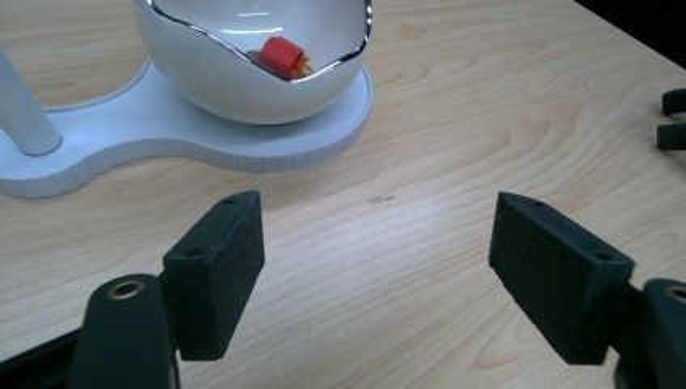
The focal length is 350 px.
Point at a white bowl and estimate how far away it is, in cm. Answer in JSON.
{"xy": [203, 34], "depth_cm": 15.8}
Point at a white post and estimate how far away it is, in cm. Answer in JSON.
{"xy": [25, 122], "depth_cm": 18.0}
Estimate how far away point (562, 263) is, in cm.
7.3
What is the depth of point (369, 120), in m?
0.278
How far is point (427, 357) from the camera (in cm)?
17.7
